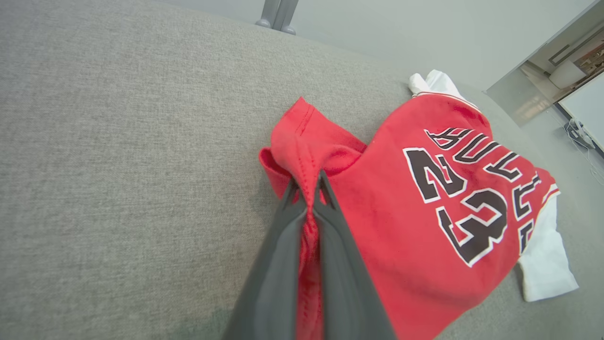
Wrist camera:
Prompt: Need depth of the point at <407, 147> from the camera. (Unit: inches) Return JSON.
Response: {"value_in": 7.6}

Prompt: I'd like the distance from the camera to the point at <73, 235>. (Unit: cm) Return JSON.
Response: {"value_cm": 10.3}

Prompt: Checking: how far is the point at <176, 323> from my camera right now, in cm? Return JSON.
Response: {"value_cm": 10.3}

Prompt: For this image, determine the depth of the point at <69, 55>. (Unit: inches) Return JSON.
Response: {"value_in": 6.0}

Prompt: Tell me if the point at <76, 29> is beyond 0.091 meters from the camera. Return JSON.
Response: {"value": true}

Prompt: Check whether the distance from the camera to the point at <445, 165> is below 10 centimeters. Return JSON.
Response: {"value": false}

